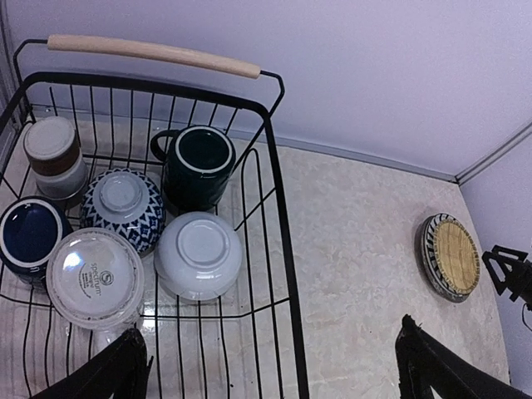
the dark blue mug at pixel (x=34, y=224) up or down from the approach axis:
Down.
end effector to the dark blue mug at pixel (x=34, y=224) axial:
12.6 centimeters.
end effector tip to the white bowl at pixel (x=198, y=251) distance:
23.3 centimeters.
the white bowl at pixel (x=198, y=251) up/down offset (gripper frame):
10.1 centimeters down.
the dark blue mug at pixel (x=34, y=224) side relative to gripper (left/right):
Left.
